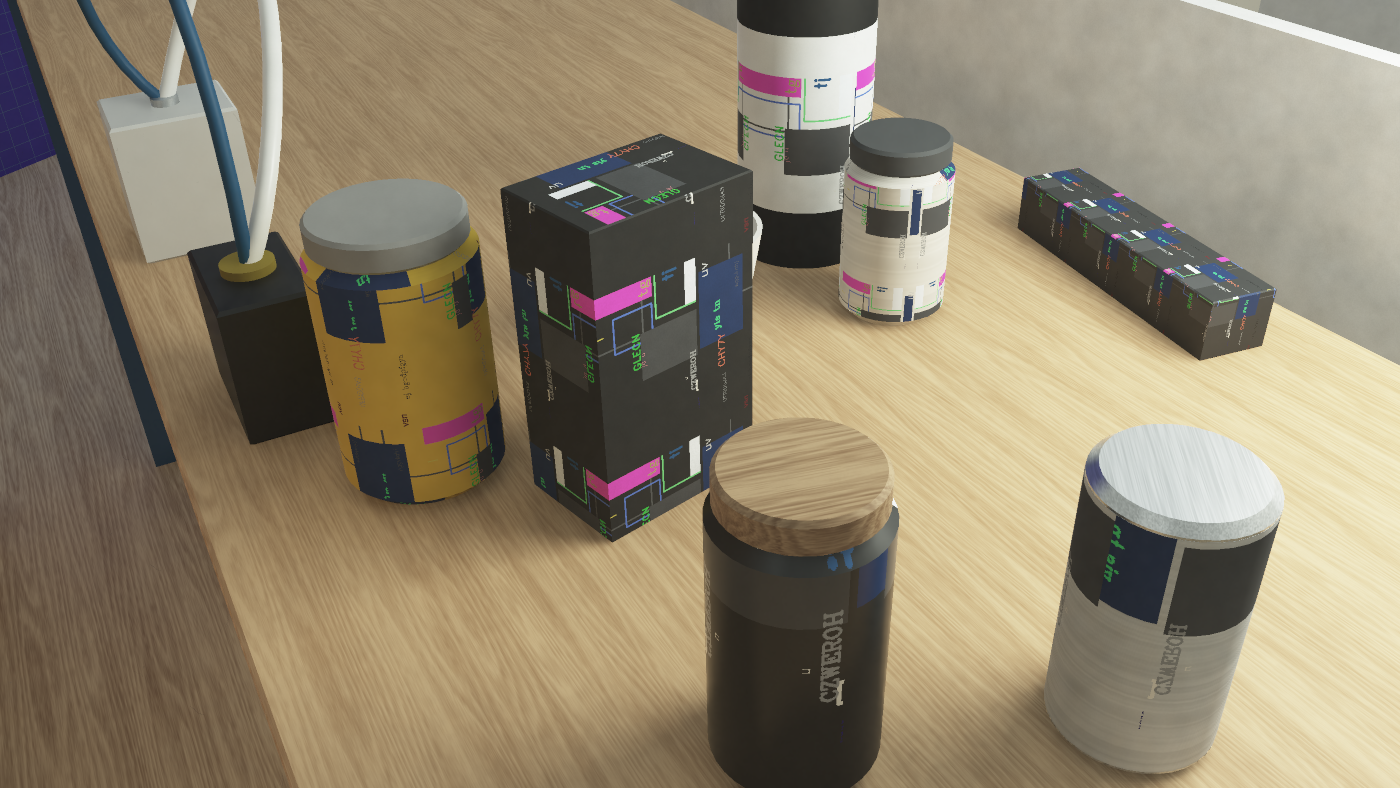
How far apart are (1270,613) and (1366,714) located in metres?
0.061

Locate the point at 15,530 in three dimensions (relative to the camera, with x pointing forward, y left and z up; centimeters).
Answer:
(201.2, 110.4, -22.0)

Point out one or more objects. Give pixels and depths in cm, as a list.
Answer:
- jar (798, 602): 40.8 cm

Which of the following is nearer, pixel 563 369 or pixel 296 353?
pixel 563 369

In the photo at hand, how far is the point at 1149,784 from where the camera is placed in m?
0.472

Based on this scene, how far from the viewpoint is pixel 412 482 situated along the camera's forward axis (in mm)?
611

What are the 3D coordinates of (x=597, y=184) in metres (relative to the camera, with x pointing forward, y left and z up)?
(0.549, 0.045, 0.092)

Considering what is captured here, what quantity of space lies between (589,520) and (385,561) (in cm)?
9.8

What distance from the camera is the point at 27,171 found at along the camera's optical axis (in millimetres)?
3276

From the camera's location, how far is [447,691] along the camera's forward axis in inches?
20.45

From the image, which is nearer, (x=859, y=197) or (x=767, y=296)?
(x=859, y=197)

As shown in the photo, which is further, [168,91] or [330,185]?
[330,185]

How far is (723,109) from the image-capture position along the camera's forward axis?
1.087m

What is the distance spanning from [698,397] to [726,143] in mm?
472

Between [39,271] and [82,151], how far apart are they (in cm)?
200.0

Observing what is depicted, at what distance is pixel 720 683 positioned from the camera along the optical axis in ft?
1.477

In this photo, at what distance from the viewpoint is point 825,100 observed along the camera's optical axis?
77.0 cm

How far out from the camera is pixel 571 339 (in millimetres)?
552
